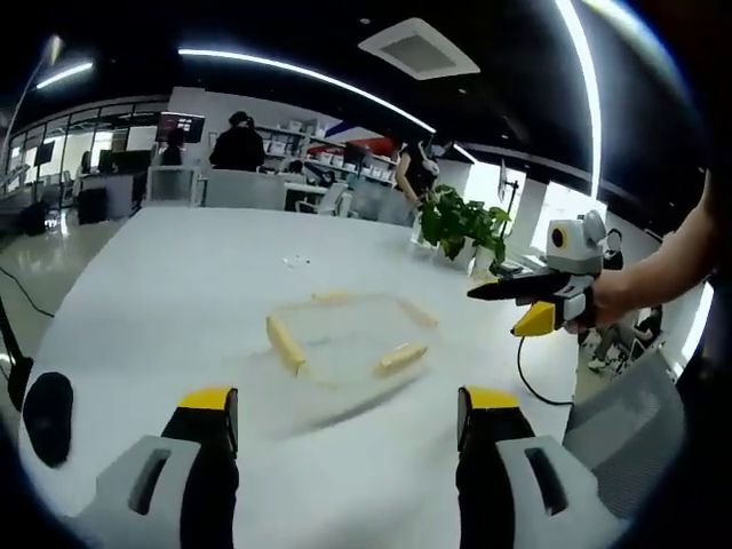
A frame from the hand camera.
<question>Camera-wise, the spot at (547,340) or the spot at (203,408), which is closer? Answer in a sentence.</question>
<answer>Pretty sure it's the spot at (203,408).</answer>
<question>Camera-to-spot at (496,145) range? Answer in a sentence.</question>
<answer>I'd estimate 4259 millimetres.</answer>
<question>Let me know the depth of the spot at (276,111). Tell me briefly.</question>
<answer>Somewhere near 3953 millimetres.</answer>
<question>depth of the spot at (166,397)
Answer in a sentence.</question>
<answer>The spot at (166,397) sits about 148 millimetres away.</answer>
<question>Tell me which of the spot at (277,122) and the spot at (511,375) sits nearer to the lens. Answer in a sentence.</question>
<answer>The spot at (511,375) is closer to the camera.</answer>
